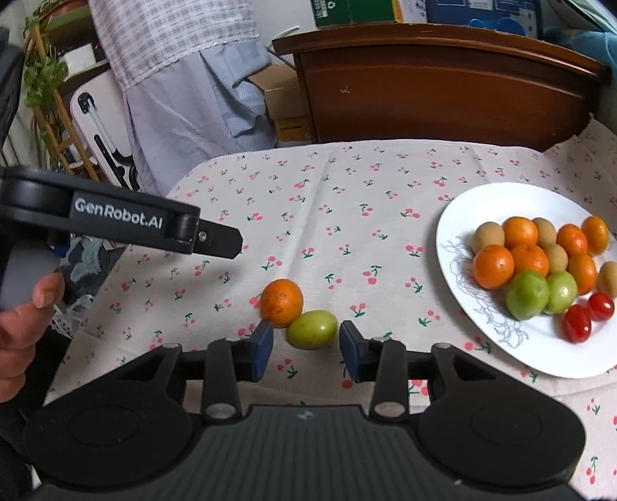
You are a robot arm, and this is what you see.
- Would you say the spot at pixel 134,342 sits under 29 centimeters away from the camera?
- yep
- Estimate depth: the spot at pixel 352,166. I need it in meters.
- 0.319 meters
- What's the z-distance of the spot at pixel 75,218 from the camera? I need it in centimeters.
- 7.4 centimeters
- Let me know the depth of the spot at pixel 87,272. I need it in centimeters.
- 61.5 centimeters
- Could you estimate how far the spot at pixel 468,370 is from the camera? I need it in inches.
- 2.9 inches
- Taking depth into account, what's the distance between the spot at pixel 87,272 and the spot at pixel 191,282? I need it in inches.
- 24.1 inches
